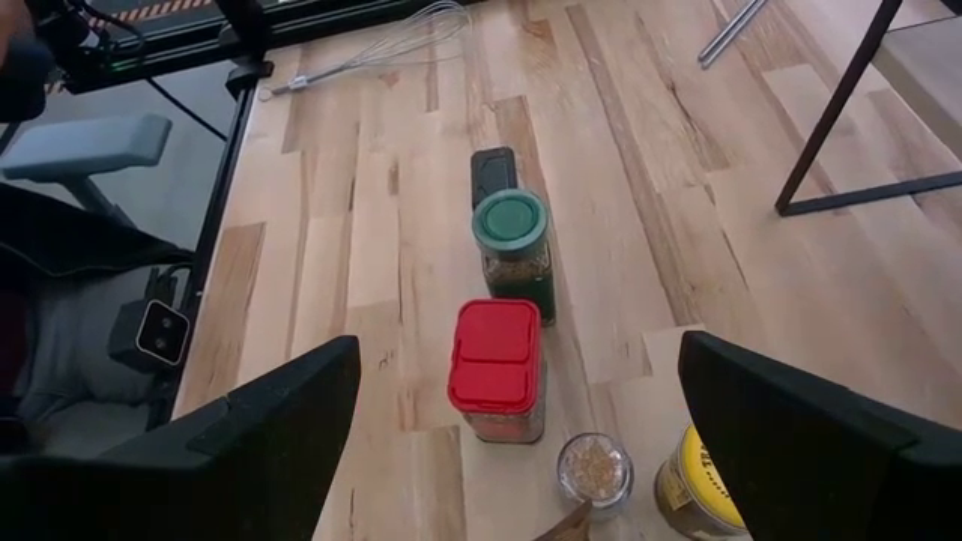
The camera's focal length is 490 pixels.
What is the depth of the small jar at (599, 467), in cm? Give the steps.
True size ≈ 3.7 cm
Opposite edges: (574, 501), (618, 444)
Size in pixels = √((618 − 574)² + (501 − 444)²) = 72 px
Depth = focal length × true size ÷ size in pixels = 490 × 3.7 ÷ 72 = 25.2 cm
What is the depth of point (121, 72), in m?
0.66
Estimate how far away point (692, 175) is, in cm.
41.1
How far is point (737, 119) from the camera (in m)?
0.44
